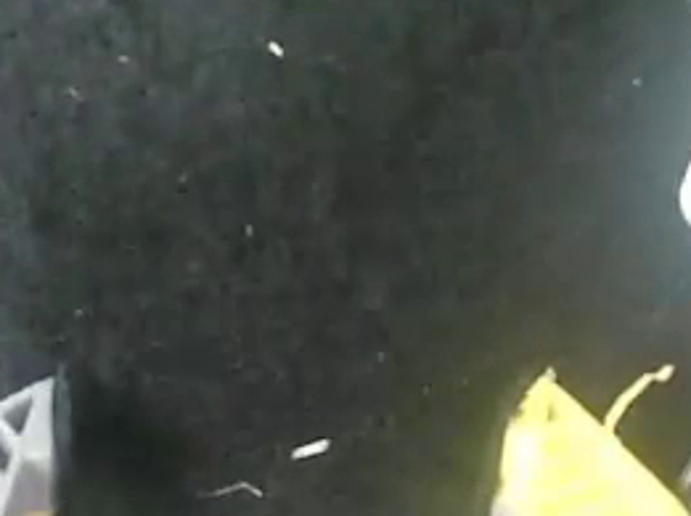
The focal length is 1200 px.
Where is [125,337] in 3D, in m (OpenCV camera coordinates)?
(-0.023, 0.008, 0.126)

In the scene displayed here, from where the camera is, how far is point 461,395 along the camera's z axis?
131mm

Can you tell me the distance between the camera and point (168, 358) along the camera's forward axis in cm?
12.7

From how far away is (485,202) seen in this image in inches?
5.06

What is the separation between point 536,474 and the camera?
11.3 centimetres

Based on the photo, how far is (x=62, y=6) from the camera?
12.0 centimetres

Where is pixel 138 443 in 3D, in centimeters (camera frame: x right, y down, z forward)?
(-2.2, 2.0, 12.7)

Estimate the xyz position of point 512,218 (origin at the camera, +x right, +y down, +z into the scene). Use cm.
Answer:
(1.7, -0.4, 12.9)

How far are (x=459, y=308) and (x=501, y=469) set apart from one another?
0.018m

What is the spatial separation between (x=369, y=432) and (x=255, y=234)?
0.025 meters

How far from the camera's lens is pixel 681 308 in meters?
0.132

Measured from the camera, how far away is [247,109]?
0.407 ft

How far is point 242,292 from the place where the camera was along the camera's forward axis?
12.7 centimetres

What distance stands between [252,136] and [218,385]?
0.088 feet

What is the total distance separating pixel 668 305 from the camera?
0.132 meters

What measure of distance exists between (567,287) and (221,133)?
0.040 m

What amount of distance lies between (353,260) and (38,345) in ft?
0.113

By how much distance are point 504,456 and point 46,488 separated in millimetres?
50
